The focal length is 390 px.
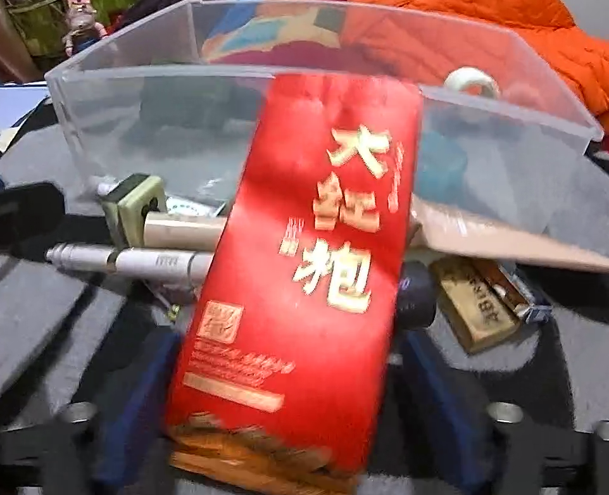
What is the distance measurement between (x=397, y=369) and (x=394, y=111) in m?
0.09

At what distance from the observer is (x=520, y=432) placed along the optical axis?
6.9 centimetres

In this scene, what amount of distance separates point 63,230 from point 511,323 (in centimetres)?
21.6

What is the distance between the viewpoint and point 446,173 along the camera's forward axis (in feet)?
0.51

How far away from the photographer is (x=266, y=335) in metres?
0.10

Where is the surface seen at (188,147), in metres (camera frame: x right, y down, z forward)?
(-0.054, -0.046, 0.173)

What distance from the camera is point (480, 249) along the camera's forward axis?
0.459ft

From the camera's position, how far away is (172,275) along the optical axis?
0.444 feet

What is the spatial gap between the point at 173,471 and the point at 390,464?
0.07m

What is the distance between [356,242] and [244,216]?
3.4 cm

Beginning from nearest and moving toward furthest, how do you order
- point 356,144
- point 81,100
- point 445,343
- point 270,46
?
1. point 356,144
2. point 445,343
3. point 81,100
4. point 270,46

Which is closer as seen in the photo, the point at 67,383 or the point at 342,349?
the point at 342,349

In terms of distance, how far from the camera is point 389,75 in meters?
0.27

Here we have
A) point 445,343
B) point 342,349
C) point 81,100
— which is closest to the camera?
point 342,349

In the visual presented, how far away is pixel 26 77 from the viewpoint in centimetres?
137.4

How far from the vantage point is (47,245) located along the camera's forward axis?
172 mm

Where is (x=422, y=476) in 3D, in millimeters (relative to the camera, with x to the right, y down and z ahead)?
(38, 72, 104)

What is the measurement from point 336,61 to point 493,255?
0.660 ft

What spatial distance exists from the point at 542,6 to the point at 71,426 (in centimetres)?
75.2

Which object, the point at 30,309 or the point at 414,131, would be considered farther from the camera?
the point at 30,309

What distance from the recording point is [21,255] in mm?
167

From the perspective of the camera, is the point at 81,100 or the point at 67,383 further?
the point at 81,100

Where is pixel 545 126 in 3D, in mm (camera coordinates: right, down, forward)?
(93, -46, 125)
